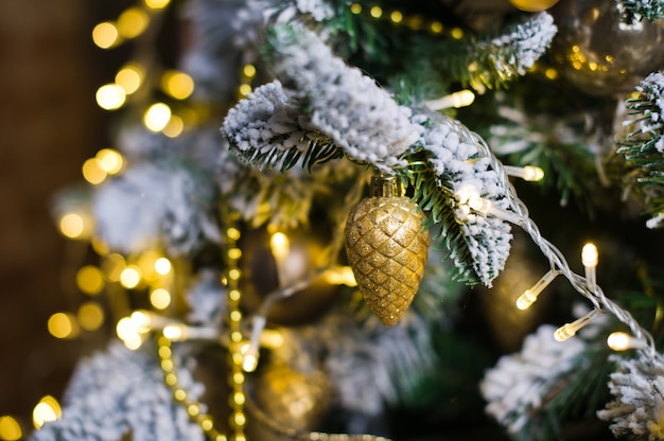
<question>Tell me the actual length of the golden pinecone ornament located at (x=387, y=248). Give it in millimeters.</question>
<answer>71</answer>
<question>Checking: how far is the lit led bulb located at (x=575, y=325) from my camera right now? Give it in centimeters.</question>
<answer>39.9</answer>
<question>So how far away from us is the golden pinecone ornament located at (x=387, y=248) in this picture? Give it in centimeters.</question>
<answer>40.4</answer>
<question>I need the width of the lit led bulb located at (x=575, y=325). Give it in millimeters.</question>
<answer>5</answer>
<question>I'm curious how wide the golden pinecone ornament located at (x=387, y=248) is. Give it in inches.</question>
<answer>1.5</answer>
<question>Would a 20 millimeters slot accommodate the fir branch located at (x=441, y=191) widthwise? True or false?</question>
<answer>False.</answer>
